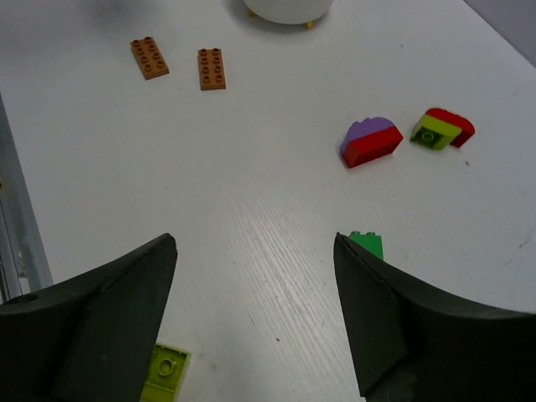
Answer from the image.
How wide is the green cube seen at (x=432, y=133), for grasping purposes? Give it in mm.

I'd estimate 46mm.

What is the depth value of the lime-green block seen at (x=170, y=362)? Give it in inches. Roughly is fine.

Roughly 11in from the viewpoint.

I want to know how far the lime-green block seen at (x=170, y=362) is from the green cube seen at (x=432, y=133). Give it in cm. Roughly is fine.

It's about 38cm.

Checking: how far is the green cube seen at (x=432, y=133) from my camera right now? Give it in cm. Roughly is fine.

I'd estimate 40cm.

